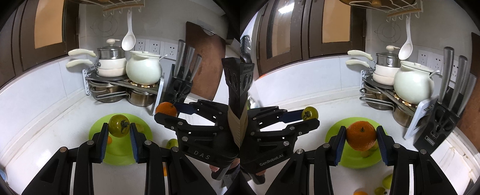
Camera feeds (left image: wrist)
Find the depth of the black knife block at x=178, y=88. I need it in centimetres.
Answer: 28.5 cm
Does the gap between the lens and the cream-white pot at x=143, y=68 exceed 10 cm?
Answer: yes
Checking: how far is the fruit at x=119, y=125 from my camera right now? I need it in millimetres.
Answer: 104 mm
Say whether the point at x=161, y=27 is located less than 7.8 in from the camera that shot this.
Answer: no
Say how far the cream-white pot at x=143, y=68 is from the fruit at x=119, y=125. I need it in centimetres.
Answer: 26.6 cm
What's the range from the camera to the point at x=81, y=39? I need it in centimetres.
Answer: 42.2 cm
